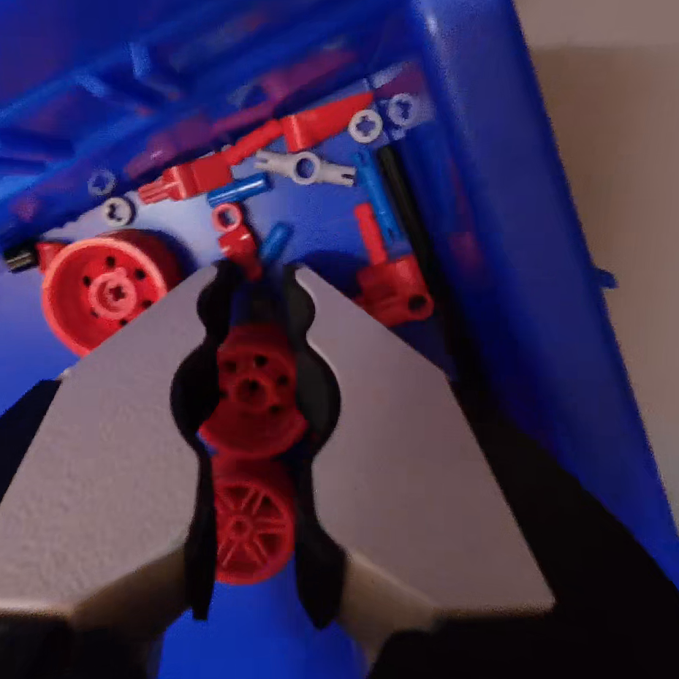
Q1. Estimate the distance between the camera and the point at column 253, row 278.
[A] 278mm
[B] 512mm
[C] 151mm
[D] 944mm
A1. C

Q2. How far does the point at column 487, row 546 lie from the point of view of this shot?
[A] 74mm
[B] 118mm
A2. A

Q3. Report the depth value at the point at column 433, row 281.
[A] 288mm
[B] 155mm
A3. B

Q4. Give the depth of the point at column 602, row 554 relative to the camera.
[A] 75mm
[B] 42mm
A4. A

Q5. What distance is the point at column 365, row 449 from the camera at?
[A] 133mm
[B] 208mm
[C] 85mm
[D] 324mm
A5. C

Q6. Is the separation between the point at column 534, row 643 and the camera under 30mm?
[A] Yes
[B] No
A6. B

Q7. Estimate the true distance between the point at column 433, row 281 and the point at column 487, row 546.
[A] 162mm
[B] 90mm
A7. B

